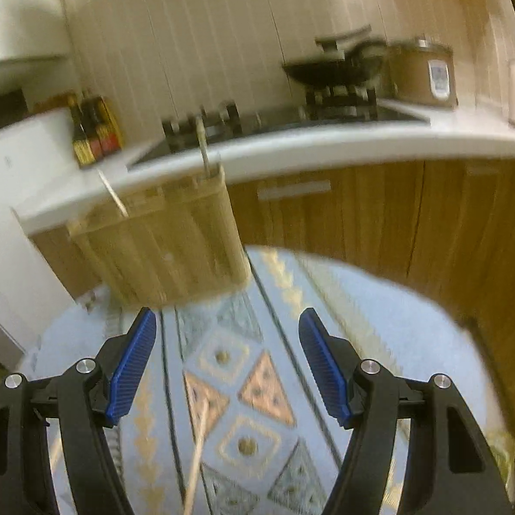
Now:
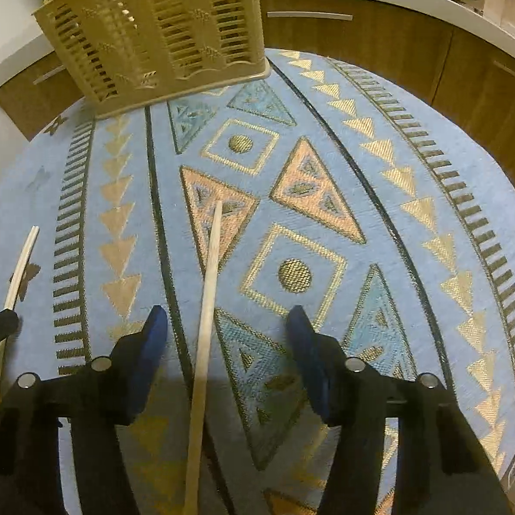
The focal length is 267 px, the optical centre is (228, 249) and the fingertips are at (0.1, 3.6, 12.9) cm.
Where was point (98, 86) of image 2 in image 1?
[124, 291]
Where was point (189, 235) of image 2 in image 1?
[188, 418]
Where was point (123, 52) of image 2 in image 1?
[141, 272]
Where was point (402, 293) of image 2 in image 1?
[318, 455]
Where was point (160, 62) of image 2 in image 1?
[168, 282]
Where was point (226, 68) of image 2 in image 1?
[216, 282]
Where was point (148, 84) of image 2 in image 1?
[160, 297]
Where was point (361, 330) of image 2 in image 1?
[287, 477]
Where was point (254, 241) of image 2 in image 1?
[225, 425]
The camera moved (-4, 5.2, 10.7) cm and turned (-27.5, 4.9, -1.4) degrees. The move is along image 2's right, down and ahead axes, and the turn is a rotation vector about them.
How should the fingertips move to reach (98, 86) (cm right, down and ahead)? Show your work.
In image 1: (124, 291)
Lens distortion: too large to triangulate
Depth ≈ 19.9 cm
Right of the camera ≈ -12.6 cm
Down from the camera ≈ -15.7 cm
From the fingertips = (right, down, depth) - fingertips = (-12.6, -15.7, 19.9) - (0.1, 3.6, 12.9) = (-12.7, -19.3, 7.0) cm
Between the fingers? no
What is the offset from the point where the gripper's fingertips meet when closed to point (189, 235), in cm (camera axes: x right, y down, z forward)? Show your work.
In image 1: (188, 418)
Lens distortion: too large to triangulate
Depth ≈ 15.7 cm
Right of the camera = (x - centre x) × depth / focal length = (189 - 228) × 15.7 / 267 = -2.3 cm
Down from the camera = (y - centre y) × depth / focal length = (235 - 249) × 15.7 / 267 = -0.8 cm
From the fingertips = (right, down, depth) - fingertips = (-2.3, -0.8, 15.7) - (0.1, 3.6, 12.9) = (-2.4, -4.4, 2.8) cm
Between the fingers? no
